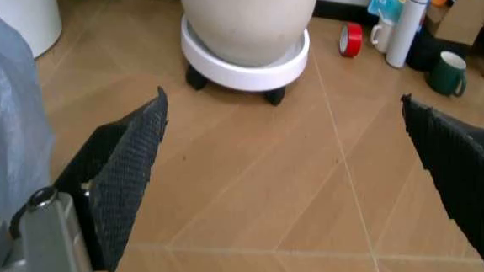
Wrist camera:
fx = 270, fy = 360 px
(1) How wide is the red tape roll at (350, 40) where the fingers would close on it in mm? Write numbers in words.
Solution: Eighty-two millimetres
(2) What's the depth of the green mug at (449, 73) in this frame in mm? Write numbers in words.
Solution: Eight hundred ninety-five millimetres
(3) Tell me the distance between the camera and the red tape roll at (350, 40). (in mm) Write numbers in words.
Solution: Nine hundred sixty-four millimetres
